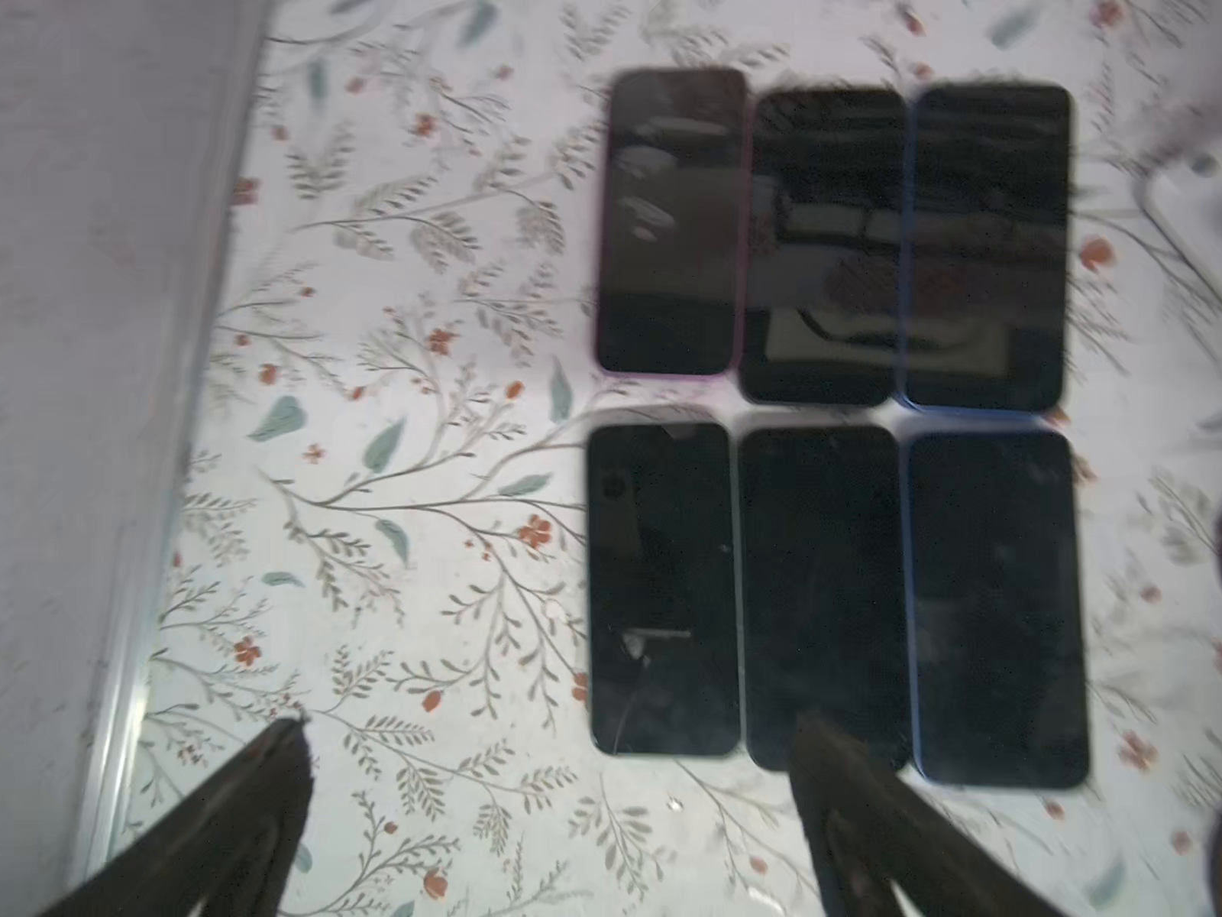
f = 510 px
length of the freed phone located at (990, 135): 0.146 m
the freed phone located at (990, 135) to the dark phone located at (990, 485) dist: 0.155 m
